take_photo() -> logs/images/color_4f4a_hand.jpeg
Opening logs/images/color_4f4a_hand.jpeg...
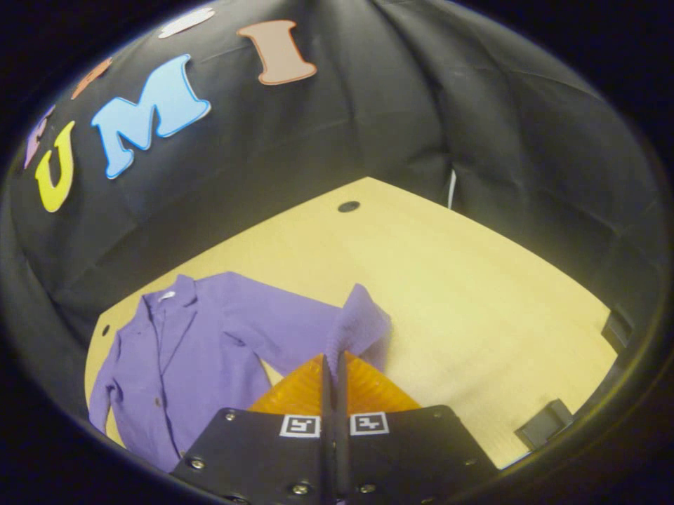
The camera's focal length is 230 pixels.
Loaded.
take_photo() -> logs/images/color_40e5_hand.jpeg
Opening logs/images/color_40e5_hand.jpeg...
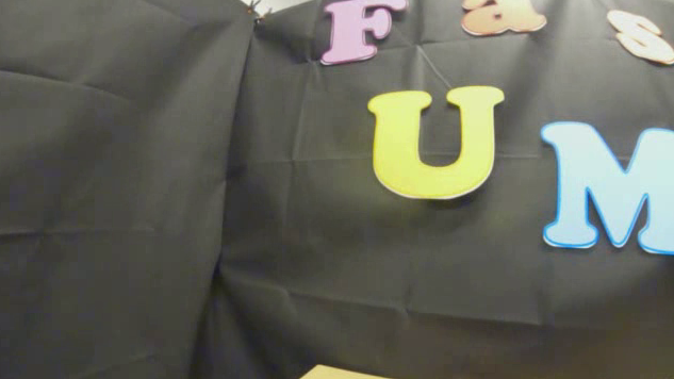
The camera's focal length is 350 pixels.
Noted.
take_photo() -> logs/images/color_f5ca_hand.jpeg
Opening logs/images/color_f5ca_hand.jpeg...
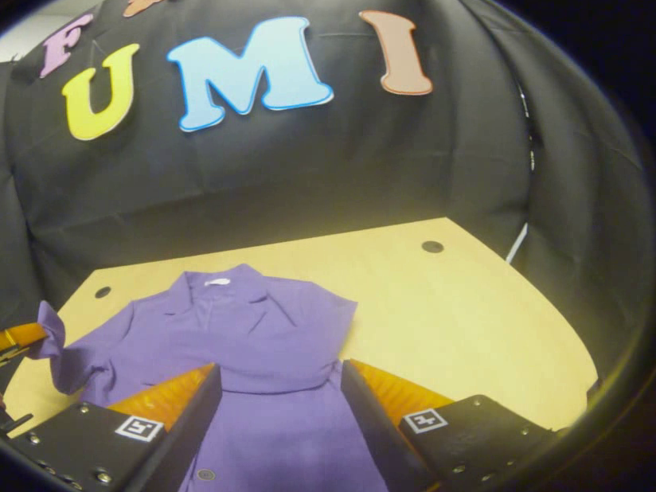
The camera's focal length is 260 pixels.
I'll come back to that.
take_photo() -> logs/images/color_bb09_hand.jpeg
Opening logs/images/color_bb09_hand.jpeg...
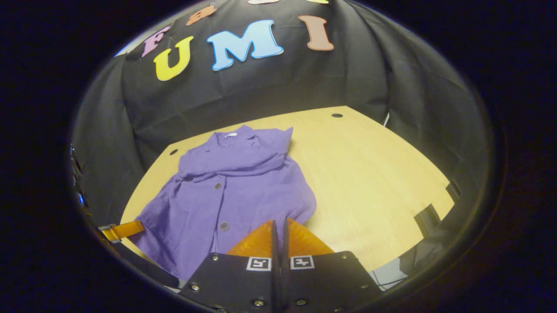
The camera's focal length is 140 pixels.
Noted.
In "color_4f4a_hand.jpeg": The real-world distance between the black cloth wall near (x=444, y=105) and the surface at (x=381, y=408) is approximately 70.7 centimetres.
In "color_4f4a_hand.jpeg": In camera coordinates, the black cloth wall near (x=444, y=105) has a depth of 44.2 centimetres.
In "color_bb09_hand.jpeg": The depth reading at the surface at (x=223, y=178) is 35.4 centimetres.
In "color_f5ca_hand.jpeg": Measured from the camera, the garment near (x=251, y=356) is 30.7 centimetres away.
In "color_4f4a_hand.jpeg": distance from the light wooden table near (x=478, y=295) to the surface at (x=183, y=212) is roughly 66.2 centimetres
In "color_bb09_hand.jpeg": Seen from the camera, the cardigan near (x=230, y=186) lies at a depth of 33.6 centimetres.
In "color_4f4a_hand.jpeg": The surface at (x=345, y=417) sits 6.6 centimetres from the camera.
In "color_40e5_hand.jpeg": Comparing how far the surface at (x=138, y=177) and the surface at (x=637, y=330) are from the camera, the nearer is the surface at (x=637, y=330).
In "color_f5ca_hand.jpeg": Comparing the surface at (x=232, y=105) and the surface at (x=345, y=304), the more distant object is the surface at (x=232, y=105).
